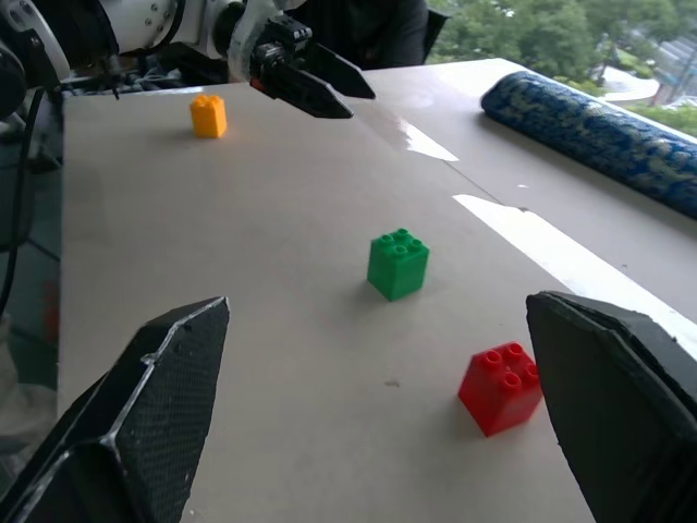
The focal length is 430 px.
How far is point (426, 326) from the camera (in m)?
0.283
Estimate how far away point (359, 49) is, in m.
0.905
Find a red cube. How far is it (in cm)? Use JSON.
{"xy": [499, 392], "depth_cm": 20.9}
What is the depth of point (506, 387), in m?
0.206
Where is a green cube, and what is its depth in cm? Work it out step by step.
Position in the image: (398, 253)
Endpoints: (393, 300), (402, 229)
Size in the image = √((402 - 393)² + (300 - 229)²) = 72 px
True size ≈ 5.0 cm
Distance from the camera = focal length × true size / size in the image = 430 × 5.0 / 72 = 29.9 cm
